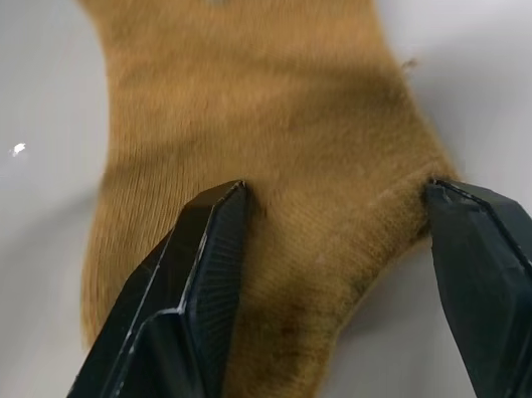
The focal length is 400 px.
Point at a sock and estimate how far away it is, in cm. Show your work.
Position in the image: (251, 70)
Edge pixels: (106, 164), (425, 123)
Apparent span = √((425 - 106)² + (164 - 123)²) = 322 px
True span ≈ 8.4 cm
Depth = focal length · true span / apparent span = 400 · 8.4 / 322 = 10.4 cm
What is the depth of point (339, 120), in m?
0.10
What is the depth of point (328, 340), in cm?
8.5
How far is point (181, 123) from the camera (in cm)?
10.5
